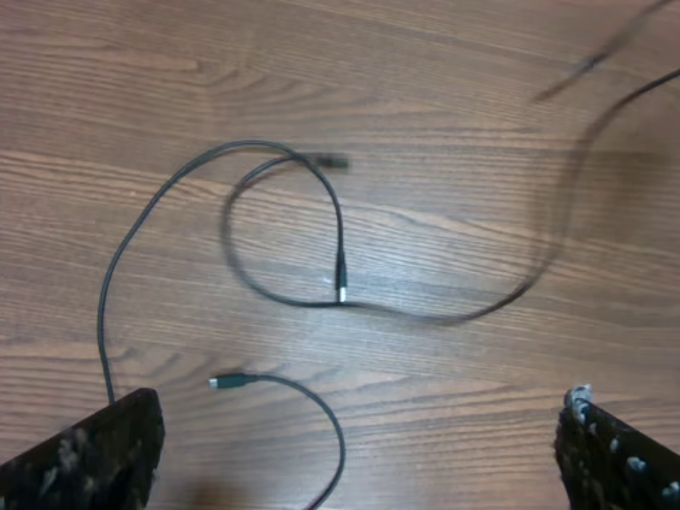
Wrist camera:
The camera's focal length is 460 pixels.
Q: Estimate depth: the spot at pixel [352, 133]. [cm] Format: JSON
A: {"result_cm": 47.6}
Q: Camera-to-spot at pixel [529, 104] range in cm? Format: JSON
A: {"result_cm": 51.3}
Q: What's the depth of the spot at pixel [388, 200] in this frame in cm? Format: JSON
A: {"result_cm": 46.7}
